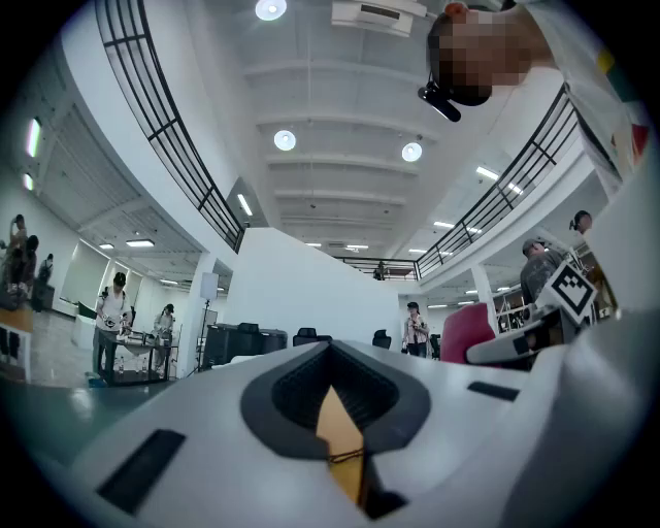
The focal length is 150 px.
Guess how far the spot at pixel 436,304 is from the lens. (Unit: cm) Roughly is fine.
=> 680
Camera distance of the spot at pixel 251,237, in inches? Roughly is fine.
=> 155
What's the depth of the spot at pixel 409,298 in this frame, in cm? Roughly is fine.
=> 668
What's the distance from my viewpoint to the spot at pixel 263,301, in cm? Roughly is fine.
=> 326
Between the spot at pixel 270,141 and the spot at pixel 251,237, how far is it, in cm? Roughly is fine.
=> 343
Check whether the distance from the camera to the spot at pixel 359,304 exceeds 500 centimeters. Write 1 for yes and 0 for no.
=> 0
